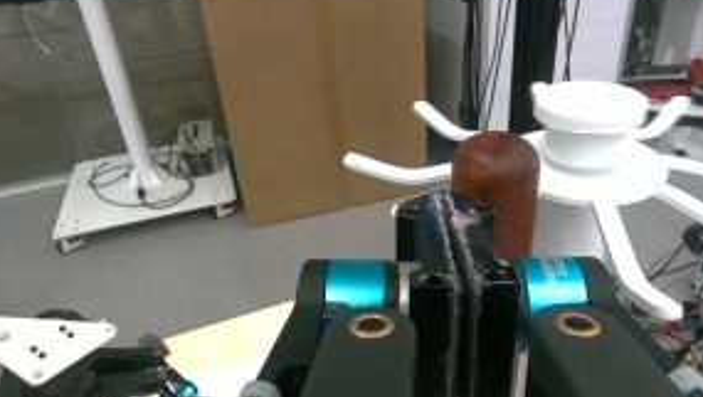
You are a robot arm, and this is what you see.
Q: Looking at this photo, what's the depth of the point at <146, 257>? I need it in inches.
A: 77.6 inches
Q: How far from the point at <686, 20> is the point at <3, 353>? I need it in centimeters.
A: 290.7 centimeters
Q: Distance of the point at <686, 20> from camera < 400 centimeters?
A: Yes
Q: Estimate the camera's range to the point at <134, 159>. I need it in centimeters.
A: 220.7 centimeters
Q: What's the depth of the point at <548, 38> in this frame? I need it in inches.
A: 48.2 inches
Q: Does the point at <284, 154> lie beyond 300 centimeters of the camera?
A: No
